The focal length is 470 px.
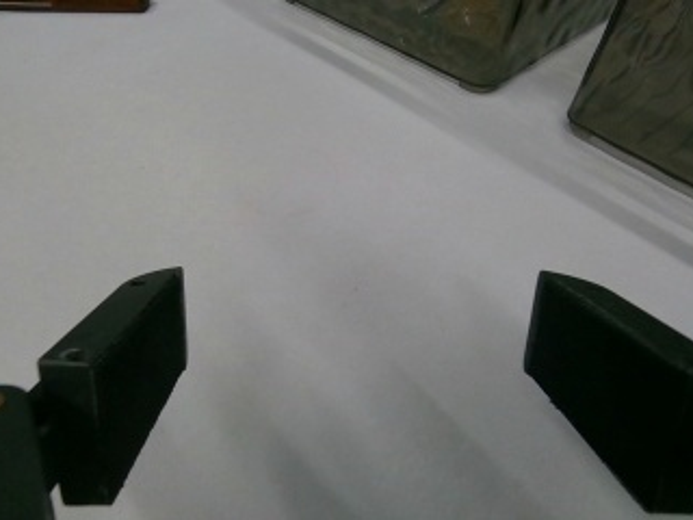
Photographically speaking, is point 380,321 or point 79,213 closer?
point 380,321

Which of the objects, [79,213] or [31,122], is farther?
[31,122]

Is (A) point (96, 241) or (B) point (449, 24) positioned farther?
(B) point (449, 24)

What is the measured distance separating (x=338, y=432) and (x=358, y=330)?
3.1cm

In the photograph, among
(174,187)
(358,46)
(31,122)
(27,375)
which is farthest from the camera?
(358,46)

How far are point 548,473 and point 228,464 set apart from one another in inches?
3.06

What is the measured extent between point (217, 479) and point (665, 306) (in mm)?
137

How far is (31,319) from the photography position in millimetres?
140

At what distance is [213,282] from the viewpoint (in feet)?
0.492

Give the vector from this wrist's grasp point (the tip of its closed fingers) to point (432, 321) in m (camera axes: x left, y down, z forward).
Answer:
(-0.025, 0.012, 0.029)

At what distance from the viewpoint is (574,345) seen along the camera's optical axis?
0.087 metres

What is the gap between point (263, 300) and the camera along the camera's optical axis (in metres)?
0.146

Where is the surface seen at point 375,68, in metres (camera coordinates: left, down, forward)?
(-0.014, -0.092, 0.228)

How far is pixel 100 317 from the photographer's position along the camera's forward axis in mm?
72

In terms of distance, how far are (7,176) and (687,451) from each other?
0.741ft

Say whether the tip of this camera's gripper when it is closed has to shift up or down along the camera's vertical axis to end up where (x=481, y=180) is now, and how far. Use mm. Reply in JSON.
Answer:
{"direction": "up", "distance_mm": 36}

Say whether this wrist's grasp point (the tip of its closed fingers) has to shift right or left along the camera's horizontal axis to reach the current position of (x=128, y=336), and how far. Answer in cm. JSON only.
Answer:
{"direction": "left", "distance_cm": 3.2}

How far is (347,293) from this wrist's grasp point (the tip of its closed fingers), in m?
0.035

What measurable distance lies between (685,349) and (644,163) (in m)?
0.140

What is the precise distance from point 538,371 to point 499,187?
0.095 metres

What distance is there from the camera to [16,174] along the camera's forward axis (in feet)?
0.600

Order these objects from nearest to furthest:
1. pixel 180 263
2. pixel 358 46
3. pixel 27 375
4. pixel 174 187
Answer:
pixel 27 375 < pixel 180 263 < pixel 174 187 < pixel 358 46

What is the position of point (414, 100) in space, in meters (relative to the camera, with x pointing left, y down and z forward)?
(-0.030, -0.071, 0.211)

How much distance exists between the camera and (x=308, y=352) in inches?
5.33

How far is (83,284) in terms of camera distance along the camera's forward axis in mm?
149

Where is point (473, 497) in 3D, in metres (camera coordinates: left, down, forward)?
(-0.030, 0.056, 0.113)

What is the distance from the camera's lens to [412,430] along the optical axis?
4.81 inches
